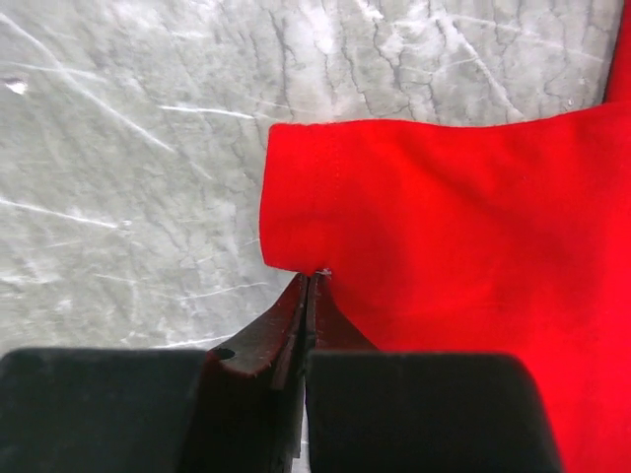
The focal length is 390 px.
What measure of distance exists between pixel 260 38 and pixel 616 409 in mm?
201

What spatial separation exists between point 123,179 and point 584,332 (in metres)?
0.18

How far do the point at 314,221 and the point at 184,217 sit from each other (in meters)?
0.05

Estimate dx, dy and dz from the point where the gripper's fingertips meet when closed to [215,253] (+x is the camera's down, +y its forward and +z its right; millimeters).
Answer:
(-11, 3, -37)

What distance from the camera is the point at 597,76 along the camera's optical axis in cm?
11.9

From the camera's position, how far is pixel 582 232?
0.13 metres

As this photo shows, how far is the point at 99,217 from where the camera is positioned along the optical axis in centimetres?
14.8

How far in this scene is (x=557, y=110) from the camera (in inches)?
4.89

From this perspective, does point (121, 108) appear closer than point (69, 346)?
Yes

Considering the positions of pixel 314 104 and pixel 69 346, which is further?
pixel 69 346

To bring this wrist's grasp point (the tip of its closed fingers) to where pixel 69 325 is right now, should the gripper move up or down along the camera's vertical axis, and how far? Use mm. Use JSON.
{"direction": "down", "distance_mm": 22}

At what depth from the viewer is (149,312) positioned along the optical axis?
166mm

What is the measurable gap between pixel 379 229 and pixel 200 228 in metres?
0.07

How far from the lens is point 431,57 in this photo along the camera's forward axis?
120 mm

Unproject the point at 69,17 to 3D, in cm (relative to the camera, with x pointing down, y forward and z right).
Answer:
(-6.8, 11.9, -7.9)

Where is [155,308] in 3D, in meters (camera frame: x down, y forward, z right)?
(0.032, 0.165, -0.072)

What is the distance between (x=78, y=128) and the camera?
0.13 meters

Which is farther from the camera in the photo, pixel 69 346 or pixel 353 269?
pixel 69 346

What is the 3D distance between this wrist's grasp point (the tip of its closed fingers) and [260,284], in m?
0.02

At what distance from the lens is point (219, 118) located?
0.13 metres

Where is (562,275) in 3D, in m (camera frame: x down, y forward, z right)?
(0.015, 0.143, 0.089)

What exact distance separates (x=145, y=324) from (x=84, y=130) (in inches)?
3.30

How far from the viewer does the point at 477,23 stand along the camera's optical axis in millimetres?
115

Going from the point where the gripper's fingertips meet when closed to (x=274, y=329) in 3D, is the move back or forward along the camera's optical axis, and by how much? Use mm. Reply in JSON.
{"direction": "back", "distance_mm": 58}
